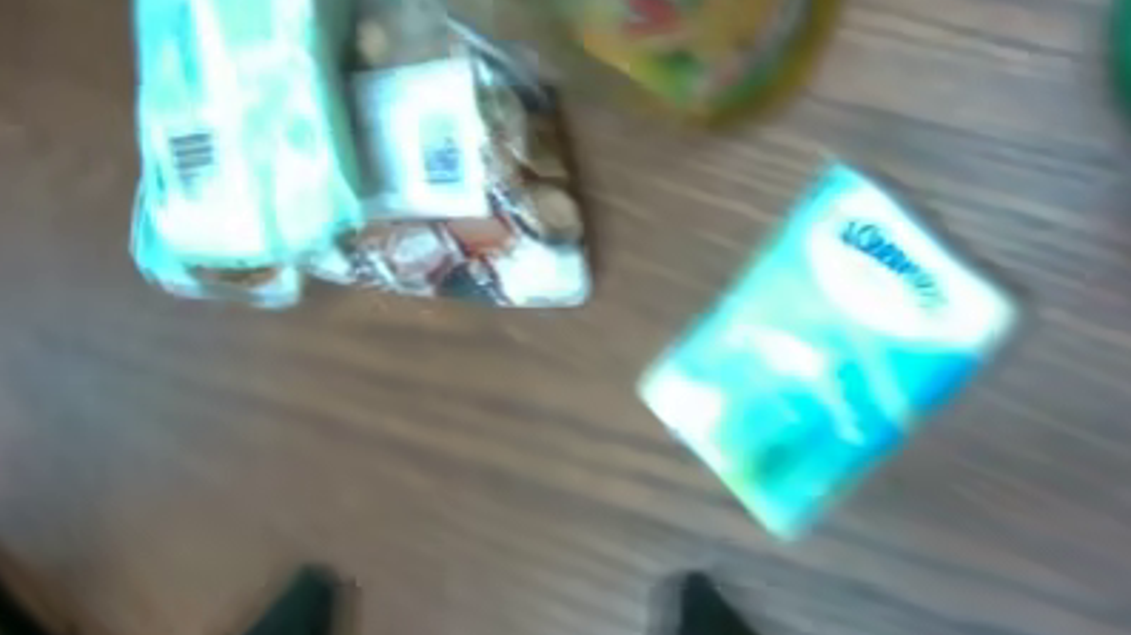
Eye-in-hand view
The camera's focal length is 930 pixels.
**Question:** Let me know whether the teal packet exceeds 3 cm in width. Yes or no?
**Answer:** Yes.

**Question:** Let me know the length of the teal packet.
**Answer:** 7.4 cm.

**Question:** How far away from the viewer does the bag sit?
**Answer:** 24.9 cm.

